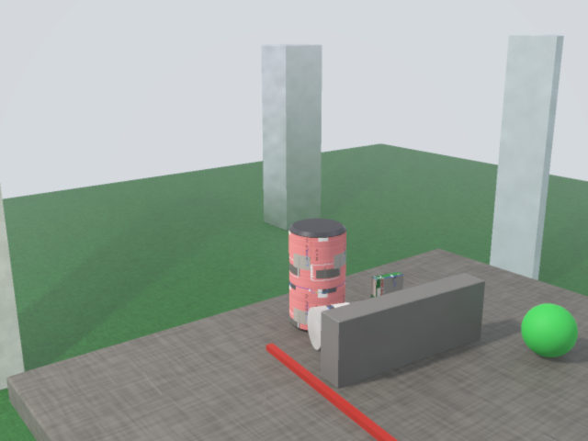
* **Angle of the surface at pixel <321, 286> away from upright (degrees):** 0
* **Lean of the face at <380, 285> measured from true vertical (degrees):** 0
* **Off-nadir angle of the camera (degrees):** 74
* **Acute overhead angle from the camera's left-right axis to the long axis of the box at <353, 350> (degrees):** 32
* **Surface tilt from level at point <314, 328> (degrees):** 90
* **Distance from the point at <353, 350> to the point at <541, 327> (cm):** 20.3
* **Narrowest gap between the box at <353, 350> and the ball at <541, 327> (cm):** 4.3
